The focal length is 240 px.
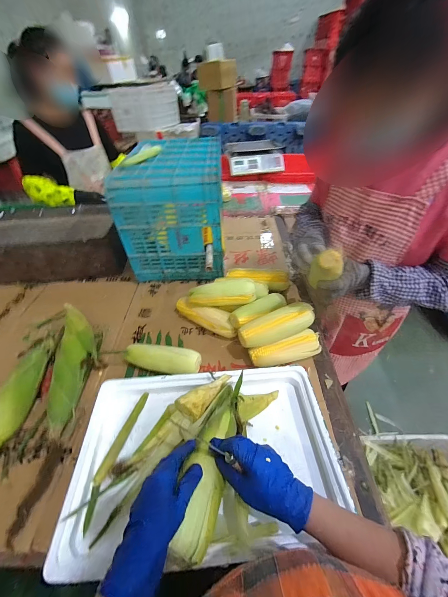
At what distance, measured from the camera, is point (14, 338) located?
690 millimetres

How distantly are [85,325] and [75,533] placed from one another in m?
0.426

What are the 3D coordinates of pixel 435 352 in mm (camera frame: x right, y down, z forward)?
(1450, 372, 1672)

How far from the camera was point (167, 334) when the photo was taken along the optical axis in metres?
0.705

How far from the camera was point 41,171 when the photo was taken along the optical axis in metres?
1.207

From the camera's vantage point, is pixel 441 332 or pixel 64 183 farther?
pixel 441 332

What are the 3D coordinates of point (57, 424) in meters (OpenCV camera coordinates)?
(-0.338, 0.257, 0.496)

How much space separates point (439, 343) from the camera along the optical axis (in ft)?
5.581

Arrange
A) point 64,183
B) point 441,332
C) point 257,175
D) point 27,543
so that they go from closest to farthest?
point 27,543
point 64,183
point 257,175
point 441,332

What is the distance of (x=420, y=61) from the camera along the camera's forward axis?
0.404 m

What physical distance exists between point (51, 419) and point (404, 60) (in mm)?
933

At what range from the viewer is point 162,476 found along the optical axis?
355mm

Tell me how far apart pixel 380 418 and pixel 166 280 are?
1491mm

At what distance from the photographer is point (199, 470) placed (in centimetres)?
37.7

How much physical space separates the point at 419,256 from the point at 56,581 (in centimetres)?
85.9

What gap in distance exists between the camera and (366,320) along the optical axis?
2.362 feet

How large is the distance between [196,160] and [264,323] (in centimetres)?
54.5

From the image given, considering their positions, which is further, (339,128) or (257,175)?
(257,175)

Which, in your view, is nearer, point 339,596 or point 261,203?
point 339,596

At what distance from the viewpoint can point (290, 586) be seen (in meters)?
0.212

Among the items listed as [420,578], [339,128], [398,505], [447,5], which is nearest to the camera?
[420,578]

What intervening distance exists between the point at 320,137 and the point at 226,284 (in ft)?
1.428

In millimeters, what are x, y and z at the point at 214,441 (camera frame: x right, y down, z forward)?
(-16, 236, 403)
